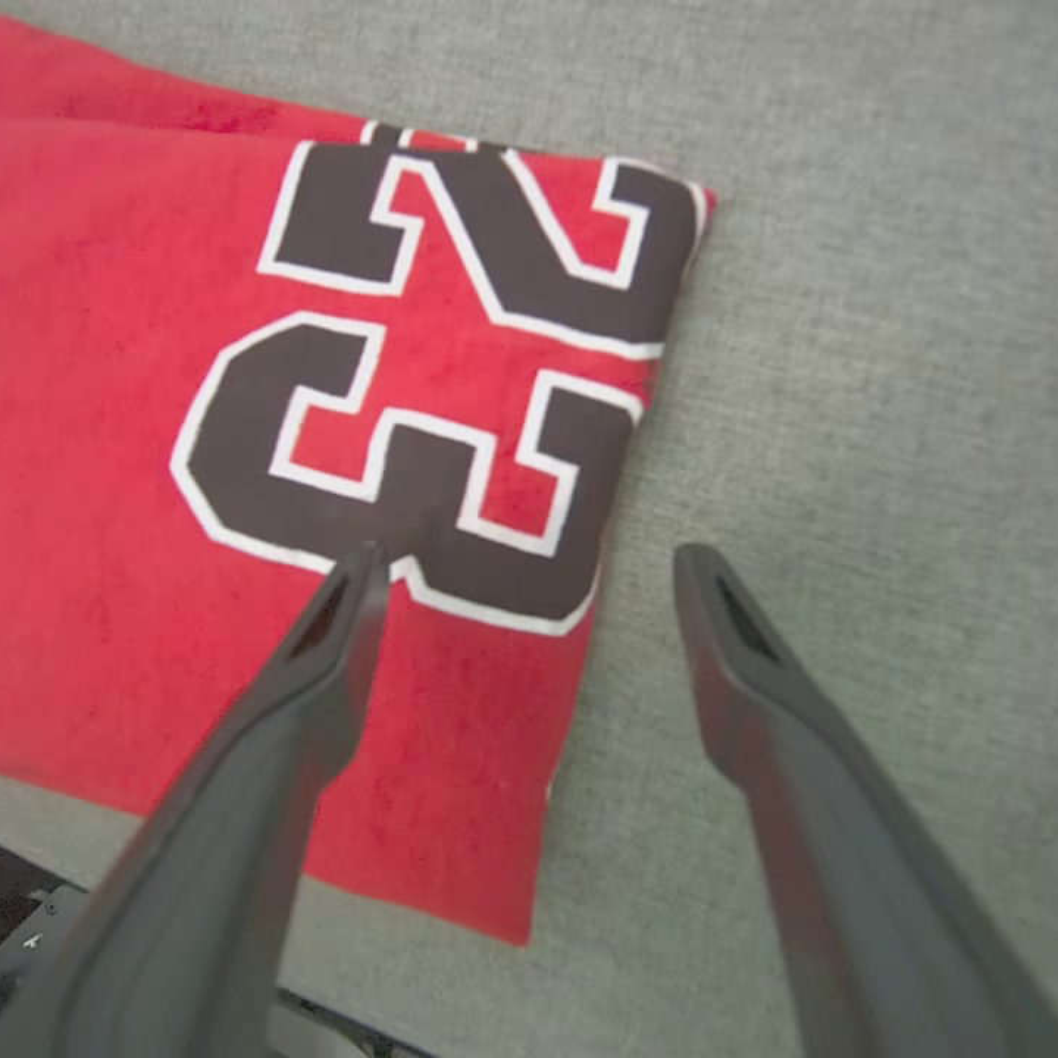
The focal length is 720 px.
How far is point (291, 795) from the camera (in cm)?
7.3
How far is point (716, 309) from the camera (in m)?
0.140
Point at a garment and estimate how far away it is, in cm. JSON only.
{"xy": [24, 440], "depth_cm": 14.3}
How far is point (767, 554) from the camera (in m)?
0.137
